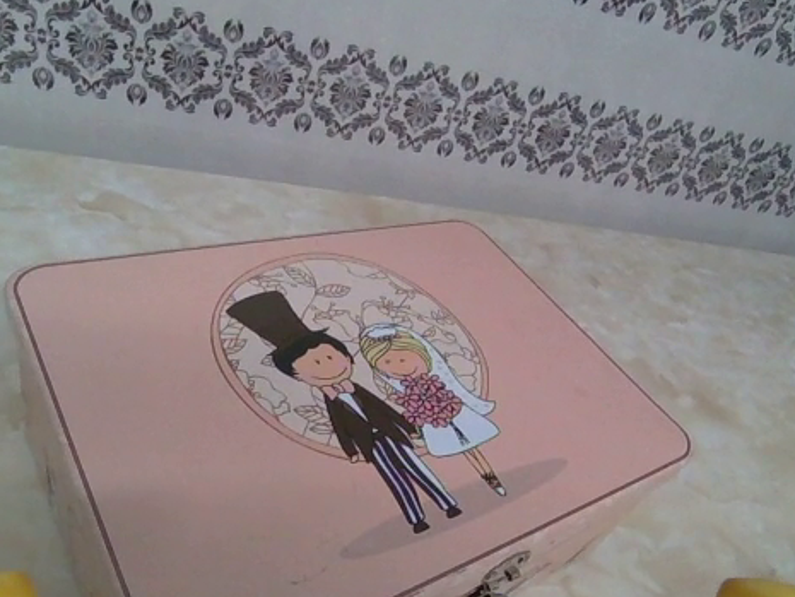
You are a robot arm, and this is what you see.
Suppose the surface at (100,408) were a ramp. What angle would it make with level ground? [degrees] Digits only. 1
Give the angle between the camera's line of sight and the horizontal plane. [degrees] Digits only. 36
